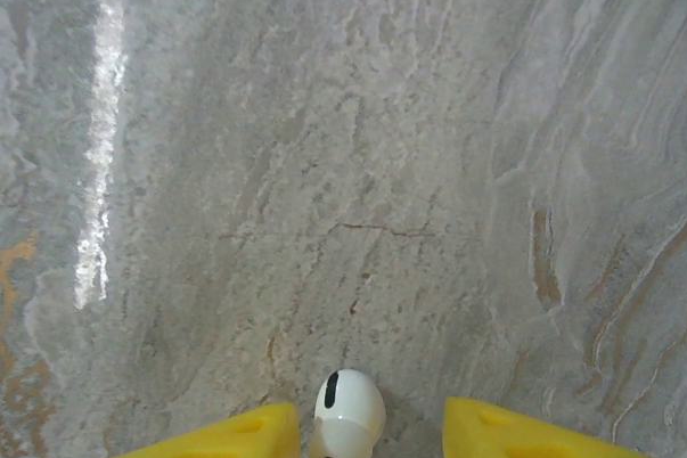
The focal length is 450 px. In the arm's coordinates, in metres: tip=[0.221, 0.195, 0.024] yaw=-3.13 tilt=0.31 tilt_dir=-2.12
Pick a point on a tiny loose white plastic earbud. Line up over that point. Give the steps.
Tiny loose white plastic earbud: pixel (344, 416)
Going straight down, the gripper lands at: (371, 419)
Error right in the image ≈ -0.006 m
Error up in the image ≈ 0.001 m
Image right, in the arm's axes = (cos(yaw), sin(yaw)) = (cos(-3.13), sin(-3.13)) = (-1.000, -0.012)
Image up, in the arm's axes = (-sin(yaw), cos(yaw)) = (0.012, -1.000)
Move = error right × image right + error up × image up = -0.006 × (-1.000, -0.012) + 0.001 × (0.012, -1.000) = (0.006, -0.001) m
Goal = tip + move = (0.221, 0.195) + (0.006, -0.001) = (0.227, 0.194) m
Distance to move = √(0.006² + (-0.001)²) = 0.006 m
Lined up already (within 0.02 m)? 0.006 < 0.02, so yes
